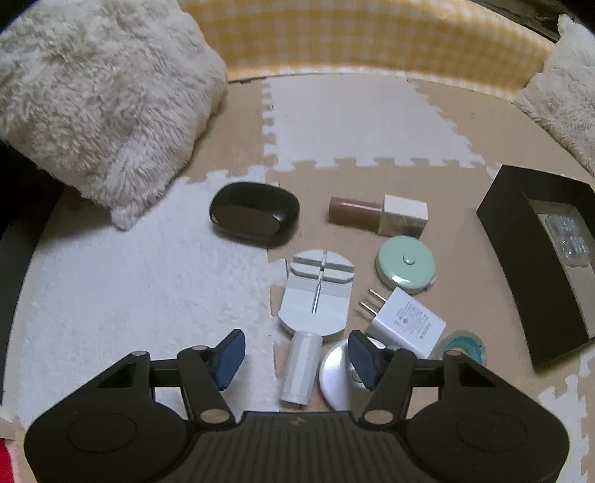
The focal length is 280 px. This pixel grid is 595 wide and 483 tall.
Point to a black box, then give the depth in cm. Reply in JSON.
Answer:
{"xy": [536, 268], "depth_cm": 16.7}

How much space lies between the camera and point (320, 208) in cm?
25.6

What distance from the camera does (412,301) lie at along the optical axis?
0.597 feet

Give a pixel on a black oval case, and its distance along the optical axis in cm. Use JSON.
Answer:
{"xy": [255, 213], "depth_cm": 21.9}

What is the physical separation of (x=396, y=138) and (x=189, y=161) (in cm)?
26.4

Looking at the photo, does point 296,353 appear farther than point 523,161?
No

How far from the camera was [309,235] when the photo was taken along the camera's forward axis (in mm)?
241

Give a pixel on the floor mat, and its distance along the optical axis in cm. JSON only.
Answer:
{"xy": [353, 119], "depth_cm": 34.2}

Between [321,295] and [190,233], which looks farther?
[190,233]

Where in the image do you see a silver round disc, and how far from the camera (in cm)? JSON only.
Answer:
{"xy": [336, 375], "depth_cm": 16.7}

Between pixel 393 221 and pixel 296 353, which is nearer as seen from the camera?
pixel 296 353

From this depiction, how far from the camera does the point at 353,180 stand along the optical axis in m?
0.276

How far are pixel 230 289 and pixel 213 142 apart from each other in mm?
216

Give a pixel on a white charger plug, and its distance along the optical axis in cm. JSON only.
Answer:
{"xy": [405, 321], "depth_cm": 17.5}

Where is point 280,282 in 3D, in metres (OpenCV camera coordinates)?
(-0.012, 0.009, 0.219)

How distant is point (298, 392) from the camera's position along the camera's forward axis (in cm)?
15.7

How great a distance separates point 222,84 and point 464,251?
380 millimetres

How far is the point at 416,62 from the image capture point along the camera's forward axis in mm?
405

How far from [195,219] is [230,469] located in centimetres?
24.5

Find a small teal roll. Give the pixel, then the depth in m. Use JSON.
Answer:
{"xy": [464, 343], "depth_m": 0.178}

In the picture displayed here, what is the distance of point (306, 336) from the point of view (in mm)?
174

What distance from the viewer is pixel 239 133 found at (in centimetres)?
32.9

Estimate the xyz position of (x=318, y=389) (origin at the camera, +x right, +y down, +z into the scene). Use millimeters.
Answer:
(15, 80, 175)
